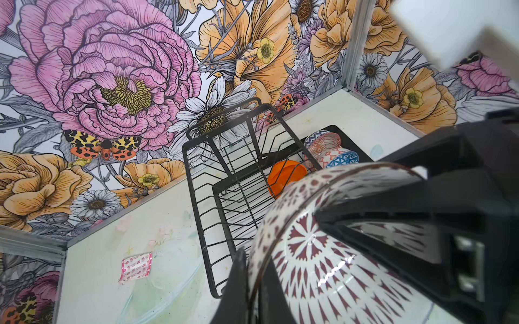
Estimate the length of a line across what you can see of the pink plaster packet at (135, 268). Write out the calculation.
Physical size ≈ 6.0 cm
Edges: (133, 256), (138, 278)
Size in pixels = √((138 − 133)² + (278 − 256)²) = 23 px
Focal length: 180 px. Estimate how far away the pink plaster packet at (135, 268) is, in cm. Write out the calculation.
Distance from the camera = focal length × physical size / size in pixels = 180 × 6.0 / 23 = 47.0 cm
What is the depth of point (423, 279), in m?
0.091
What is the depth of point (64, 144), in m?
0.440
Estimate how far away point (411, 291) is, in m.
0.114
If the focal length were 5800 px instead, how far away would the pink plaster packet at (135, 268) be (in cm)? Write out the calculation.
Distance from the camera = focal length × physical size / size in pixels = 5800 × 6.0 / 23 = 1513.0 cm
